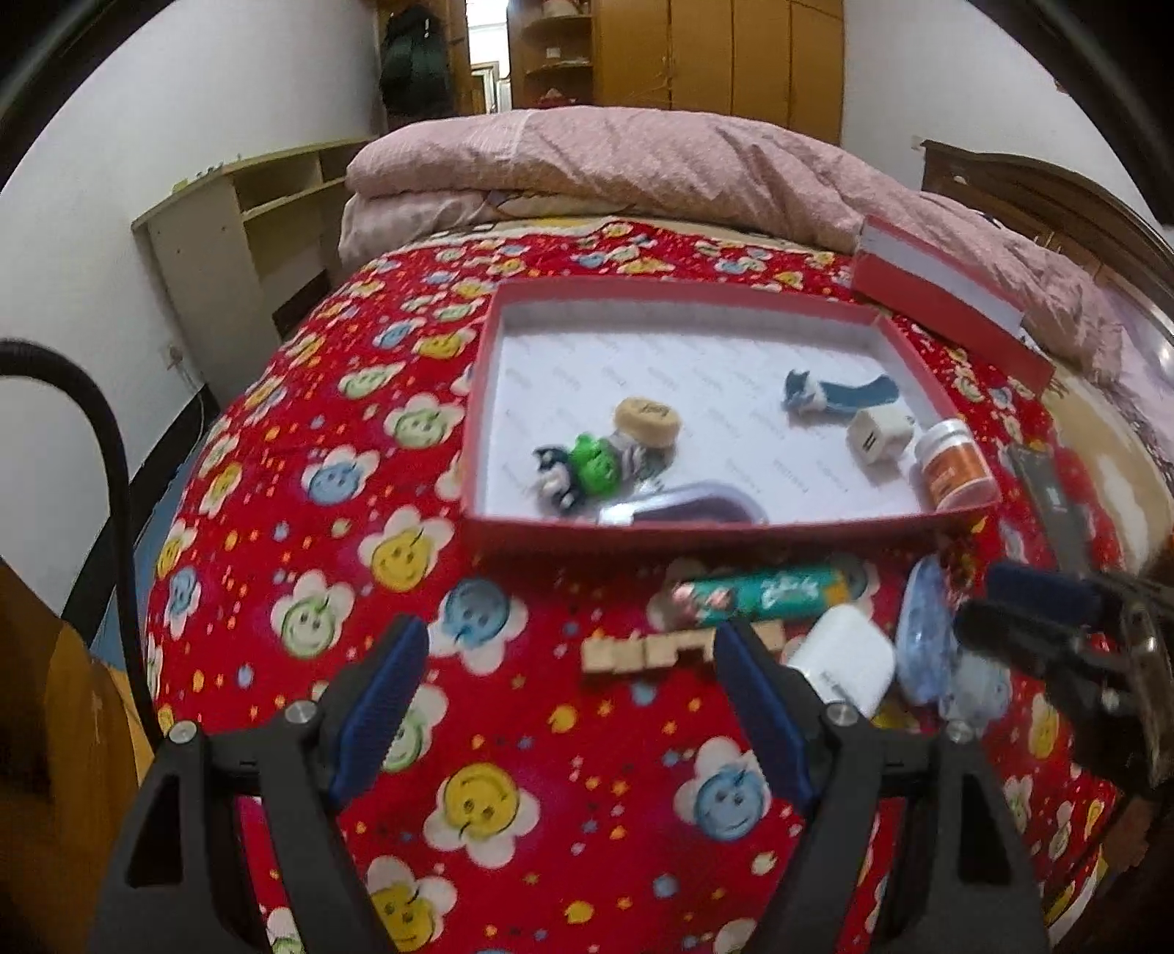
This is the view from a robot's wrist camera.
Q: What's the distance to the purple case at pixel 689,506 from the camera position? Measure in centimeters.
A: About 17.9 centimeters from the camera.
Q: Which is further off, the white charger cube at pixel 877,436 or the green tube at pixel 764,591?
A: the white charger cube
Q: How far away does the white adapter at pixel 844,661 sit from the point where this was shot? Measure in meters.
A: Depth: 0.134 meters.
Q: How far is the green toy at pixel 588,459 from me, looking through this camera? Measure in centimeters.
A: Approximately 18.7 centimeters.
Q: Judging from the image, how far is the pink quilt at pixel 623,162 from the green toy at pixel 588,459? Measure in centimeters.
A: My estimate is 66.4 centimeters.
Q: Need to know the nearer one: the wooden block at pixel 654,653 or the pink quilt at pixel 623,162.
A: The wooden block is closer.
